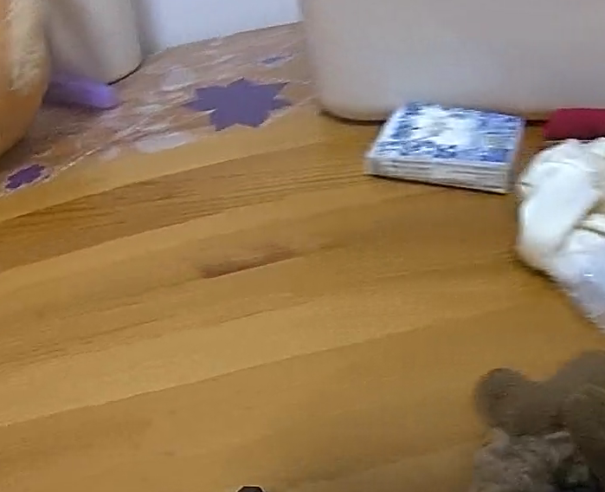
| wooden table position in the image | (71, 316) |
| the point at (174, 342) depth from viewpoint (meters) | 0.222 |
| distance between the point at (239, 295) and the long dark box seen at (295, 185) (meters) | not found |
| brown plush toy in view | YES |
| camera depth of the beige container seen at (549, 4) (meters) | 0.267 |
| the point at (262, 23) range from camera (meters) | 0.516 |
